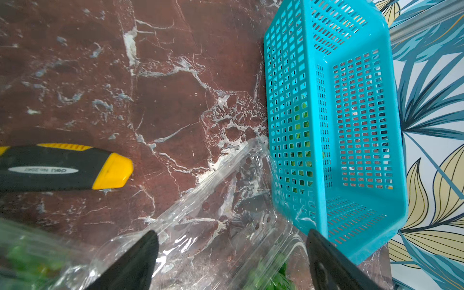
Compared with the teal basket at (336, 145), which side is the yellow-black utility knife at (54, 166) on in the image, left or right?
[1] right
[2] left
2

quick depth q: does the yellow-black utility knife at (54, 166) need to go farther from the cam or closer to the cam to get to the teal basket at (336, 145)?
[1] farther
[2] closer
1

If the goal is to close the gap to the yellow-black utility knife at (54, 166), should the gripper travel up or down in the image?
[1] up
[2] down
1

